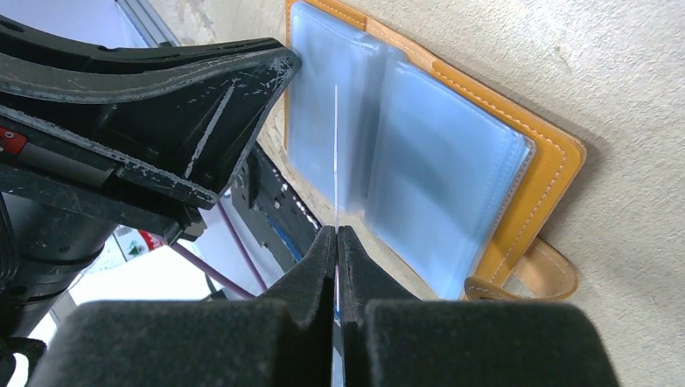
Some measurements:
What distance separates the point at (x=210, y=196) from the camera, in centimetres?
About 18.2 centimetres from the camera.
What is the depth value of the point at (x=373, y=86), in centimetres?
Close to 15.4 centimetres.
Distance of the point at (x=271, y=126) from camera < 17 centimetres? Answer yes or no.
no
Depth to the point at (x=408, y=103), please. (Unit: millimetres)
143 millimetres or so.
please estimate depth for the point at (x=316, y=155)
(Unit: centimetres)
About 21.1 centimetres from the camera.
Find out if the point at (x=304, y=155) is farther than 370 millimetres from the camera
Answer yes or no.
no
